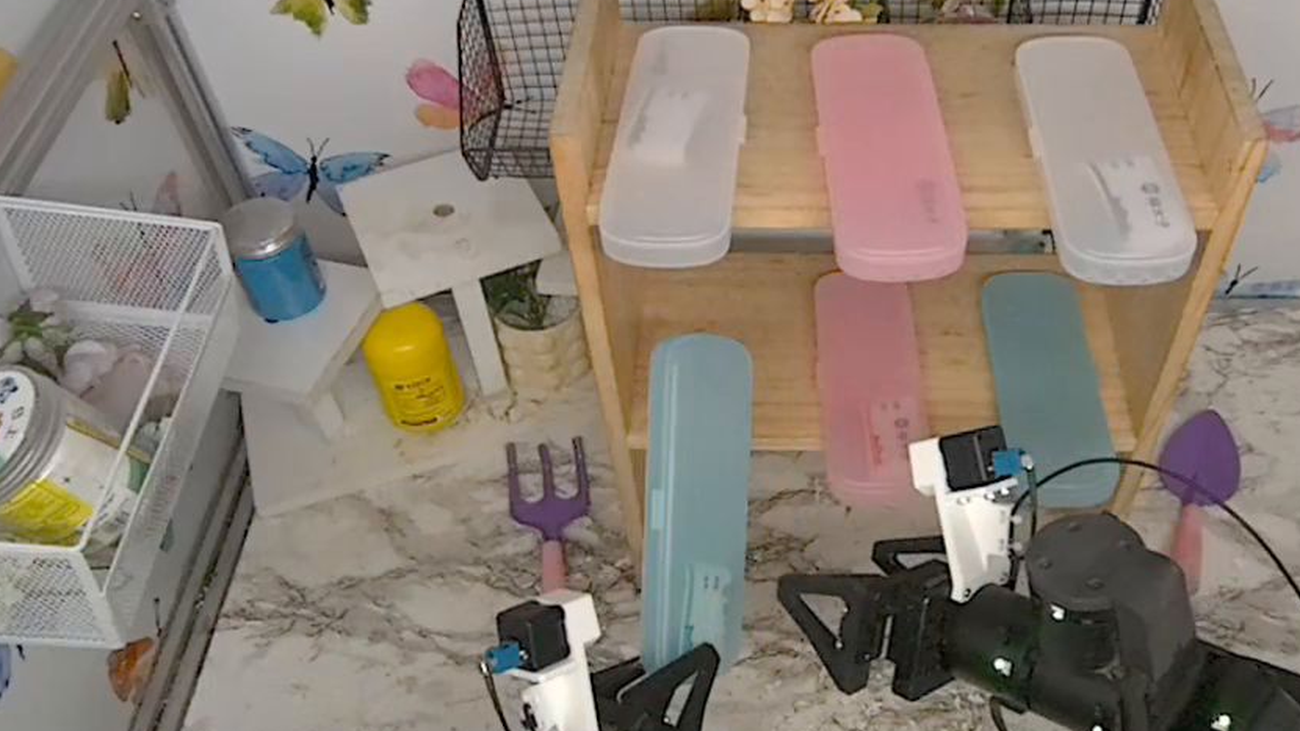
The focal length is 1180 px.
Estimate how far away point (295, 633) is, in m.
1.00
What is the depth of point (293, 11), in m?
1.01
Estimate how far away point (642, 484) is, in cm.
72.7
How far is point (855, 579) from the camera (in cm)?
63.1
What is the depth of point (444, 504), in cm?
108.3
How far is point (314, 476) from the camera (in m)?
1.09
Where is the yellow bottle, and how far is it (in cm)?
(422, 387), 106.0 cm
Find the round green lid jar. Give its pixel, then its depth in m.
(8, 439), 0.639 m
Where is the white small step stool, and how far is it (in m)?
(395, 356), 1.038 m
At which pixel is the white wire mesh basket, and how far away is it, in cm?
(30, 467), 63.7 cm
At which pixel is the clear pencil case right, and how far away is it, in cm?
(1114, 196), 67.1 cm
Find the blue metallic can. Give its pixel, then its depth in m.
(276, 266), 0.974 m
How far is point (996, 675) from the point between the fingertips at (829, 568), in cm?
13.7
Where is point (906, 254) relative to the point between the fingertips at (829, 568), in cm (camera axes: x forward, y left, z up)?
-7.1, -4.0, 18.4
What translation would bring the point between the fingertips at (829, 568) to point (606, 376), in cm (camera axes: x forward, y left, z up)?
7.9, 14.9, 12.1
